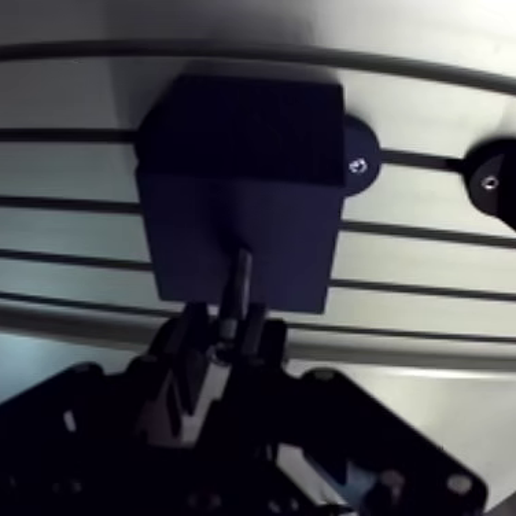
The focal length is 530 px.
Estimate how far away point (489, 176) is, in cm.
24.7
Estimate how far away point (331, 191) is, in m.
0.181
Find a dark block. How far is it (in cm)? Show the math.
Location: (238, 146)
Edges: (138, 185), (342, 199)
Size in the image = √((342 − 138)² + (199 − 185)²) = 204 px
Real size ≈ 7.4 cm
Distance = focal length × real size / size in the image = 530 × 7.4 / 204 = 19.2 cm
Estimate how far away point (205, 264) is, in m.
0.210
